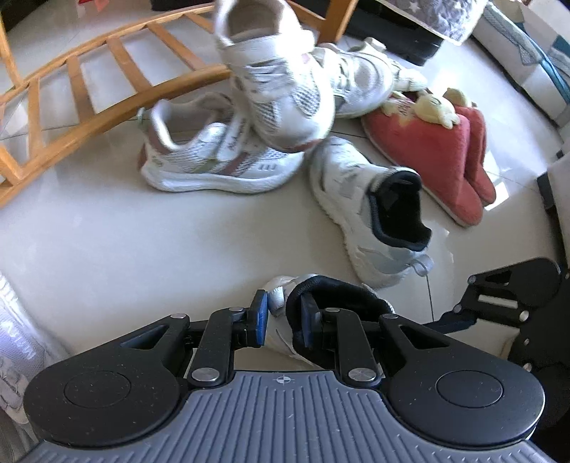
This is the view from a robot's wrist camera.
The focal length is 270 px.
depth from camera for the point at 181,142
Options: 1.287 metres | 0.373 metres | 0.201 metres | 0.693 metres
0.201 metres
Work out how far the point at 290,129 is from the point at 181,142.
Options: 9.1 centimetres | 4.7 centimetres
9.1 centimetres
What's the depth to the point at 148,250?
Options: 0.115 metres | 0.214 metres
0.214 metres
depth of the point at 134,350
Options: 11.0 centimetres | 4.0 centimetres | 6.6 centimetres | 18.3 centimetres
6.6 centimetres
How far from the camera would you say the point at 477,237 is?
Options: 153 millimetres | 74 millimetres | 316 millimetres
316 millimetres
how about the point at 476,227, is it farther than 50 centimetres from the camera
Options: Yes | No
No
